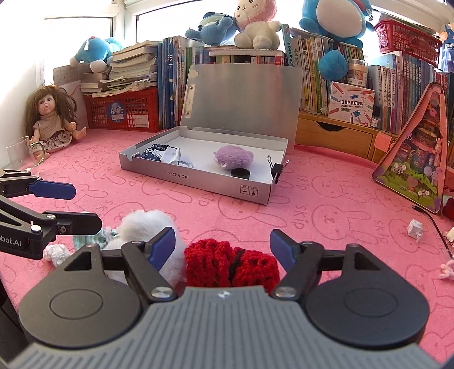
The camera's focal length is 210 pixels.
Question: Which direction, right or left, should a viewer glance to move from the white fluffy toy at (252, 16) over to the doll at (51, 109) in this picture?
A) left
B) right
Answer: A

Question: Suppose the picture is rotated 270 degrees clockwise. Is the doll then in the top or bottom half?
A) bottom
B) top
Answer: A

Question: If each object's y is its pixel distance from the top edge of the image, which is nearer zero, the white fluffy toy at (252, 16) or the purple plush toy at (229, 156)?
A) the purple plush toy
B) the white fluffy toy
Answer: B

